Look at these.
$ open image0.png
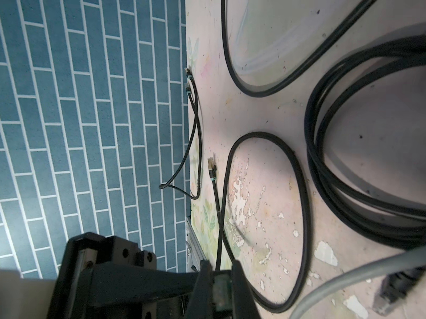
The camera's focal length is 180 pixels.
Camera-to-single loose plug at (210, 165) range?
35.9 centimetres.
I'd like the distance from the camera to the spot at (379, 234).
10.5 centimetres.
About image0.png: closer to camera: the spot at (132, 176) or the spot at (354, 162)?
The spot at (354, 162).
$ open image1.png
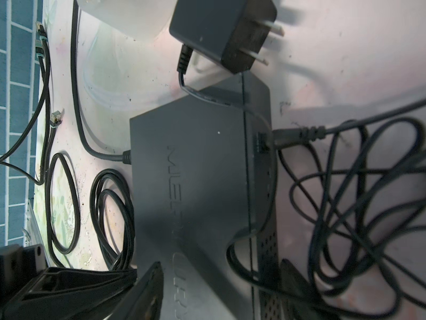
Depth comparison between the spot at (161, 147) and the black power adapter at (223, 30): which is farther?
The spot at (161, 147).
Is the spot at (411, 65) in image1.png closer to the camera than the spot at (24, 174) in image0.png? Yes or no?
Yes.
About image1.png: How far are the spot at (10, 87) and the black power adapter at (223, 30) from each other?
65.6 centimetres.
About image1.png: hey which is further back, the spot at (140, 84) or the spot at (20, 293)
The spot at (140, 84).
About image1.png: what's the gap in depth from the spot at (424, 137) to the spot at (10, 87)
41.3 centimetres.
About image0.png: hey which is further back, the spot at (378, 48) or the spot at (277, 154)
The spot at (277, 154).
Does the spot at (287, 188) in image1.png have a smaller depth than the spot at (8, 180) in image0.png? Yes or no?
Yes.
